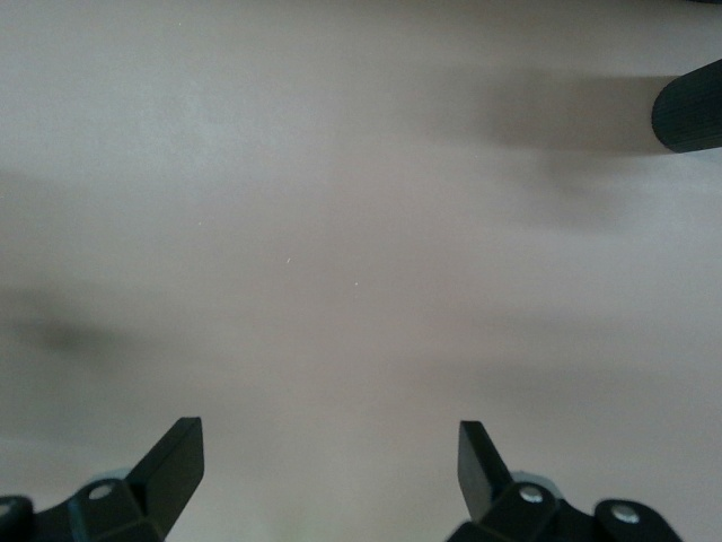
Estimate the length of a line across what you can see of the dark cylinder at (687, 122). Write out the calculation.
True size ~ 8.9 cm
Edge pixels: (687, 75), (687, 151)
Size in the image = 151 - 75 = 76 px
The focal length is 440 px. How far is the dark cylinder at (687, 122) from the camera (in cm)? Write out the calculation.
Depth = focal length * true size / size in the image = 440 * 8.9 / 76 = 51.5 cm
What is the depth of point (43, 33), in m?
0.561
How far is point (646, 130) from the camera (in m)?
0.559
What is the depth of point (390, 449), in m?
0.644
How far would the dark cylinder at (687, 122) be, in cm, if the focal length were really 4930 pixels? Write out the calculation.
Depth = focal length * true size / size in the image = 4930 * 8.9 / 76 = 577.3 cm
